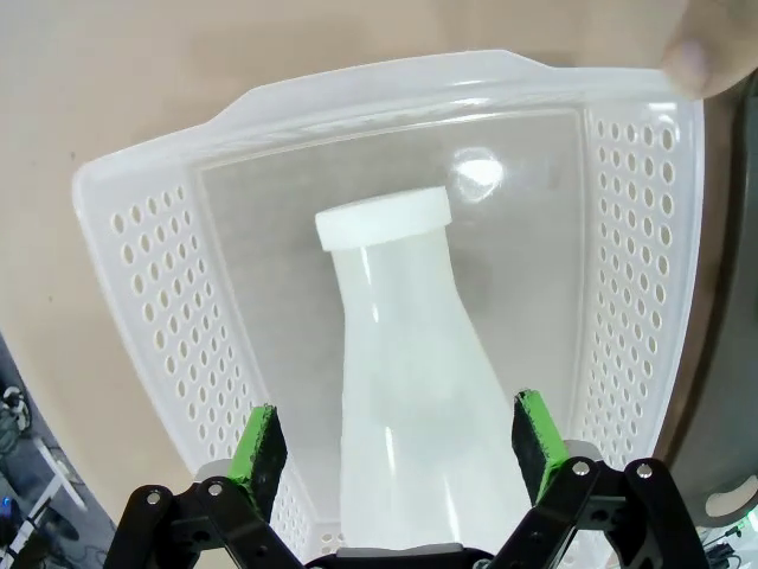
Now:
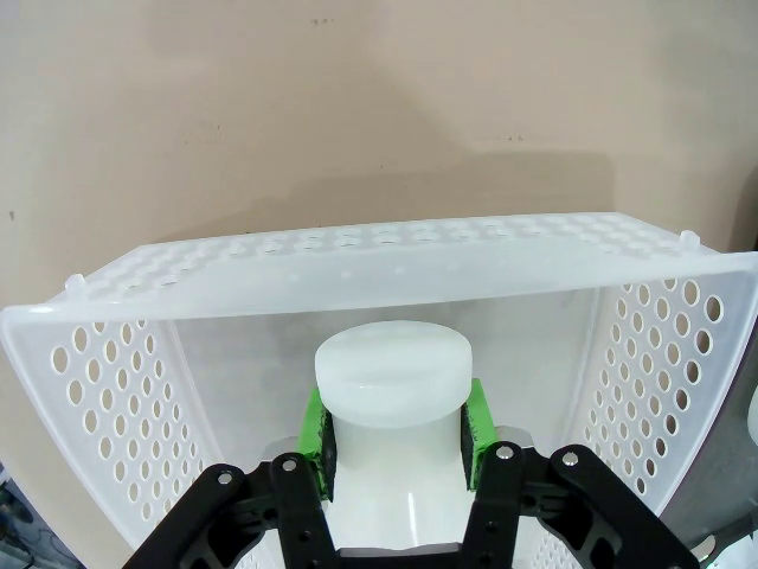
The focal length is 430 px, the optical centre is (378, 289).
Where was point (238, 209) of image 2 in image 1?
hidden
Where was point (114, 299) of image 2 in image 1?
[173, 140]
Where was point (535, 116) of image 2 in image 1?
[498, 27]
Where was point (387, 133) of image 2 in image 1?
[380, 50]
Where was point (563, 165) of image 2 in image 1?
hidden
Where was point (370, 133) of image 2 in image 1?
[367, 51]
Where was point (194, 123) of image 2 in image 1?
[229, 59]
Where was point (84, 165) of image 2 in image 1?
[138, 103]
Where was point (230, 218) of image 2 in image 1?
hidden
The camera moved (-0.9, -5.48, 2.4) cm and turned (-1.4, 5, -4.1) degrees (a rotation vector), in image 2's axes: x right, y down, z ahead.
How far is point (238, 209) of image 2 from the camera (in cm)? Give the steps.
In image 1: hidden, so can't triangulate
Depth by eye ≈ 14.8 cm
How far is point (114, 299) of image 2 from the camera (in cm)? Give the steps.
In image 1: (173, 140)
Lens distortion: too large to triangulate
Depth by eye ≈ 8.4 cm
